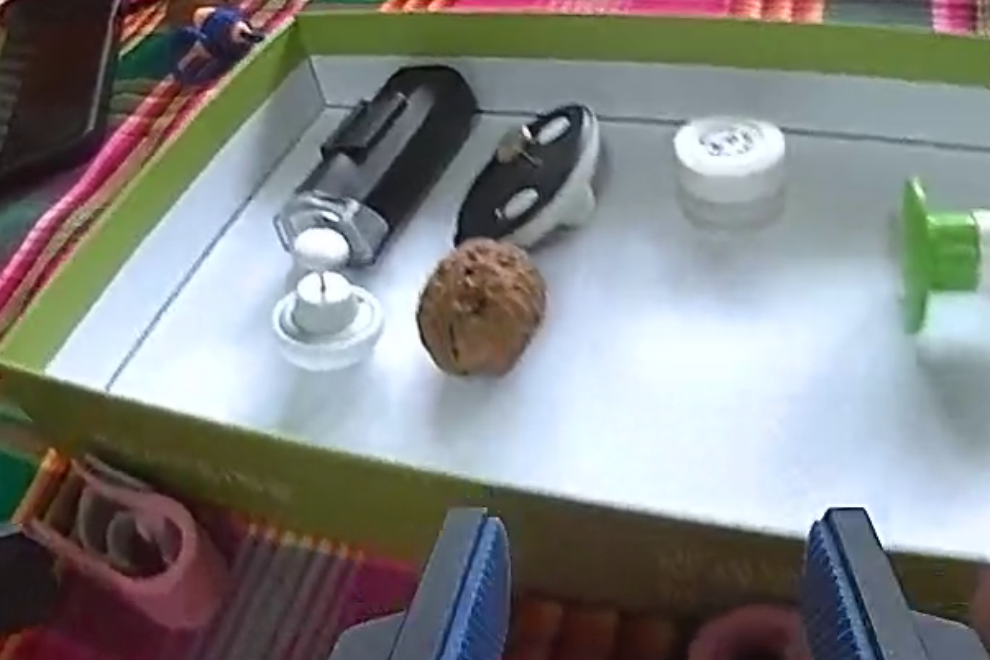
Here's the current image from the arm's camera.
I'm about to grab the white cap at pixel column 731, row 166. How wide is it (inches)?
1 inch.
